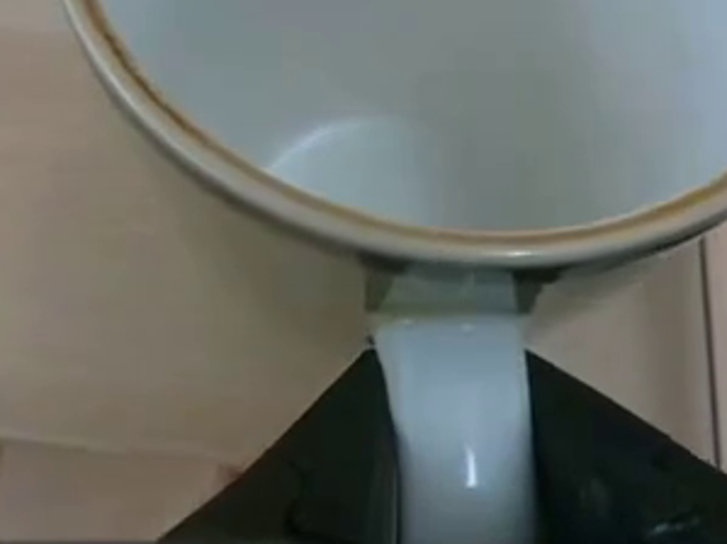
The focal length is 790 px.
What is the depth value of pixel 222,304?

Roughly 0.193 m from the viewpoint.

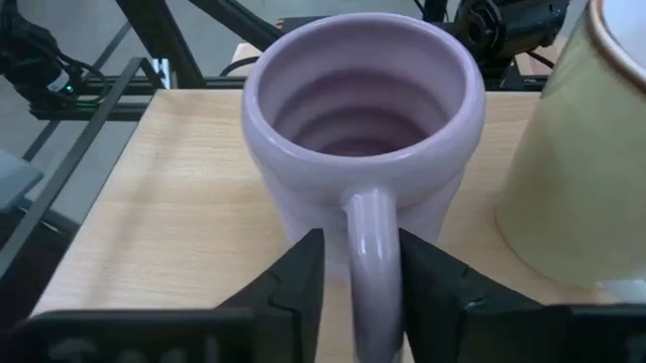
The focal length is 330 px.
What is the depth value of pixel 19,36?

Roughly 0.416 m from the viewpoint.

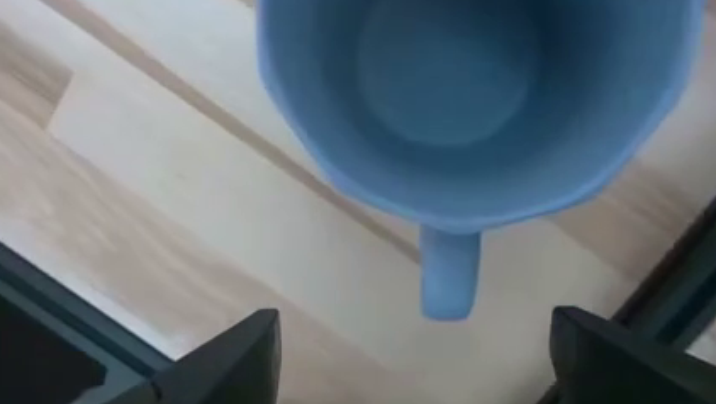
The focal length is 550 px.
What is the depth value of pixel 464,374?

Roughly 0.224 m from the viewpoint.

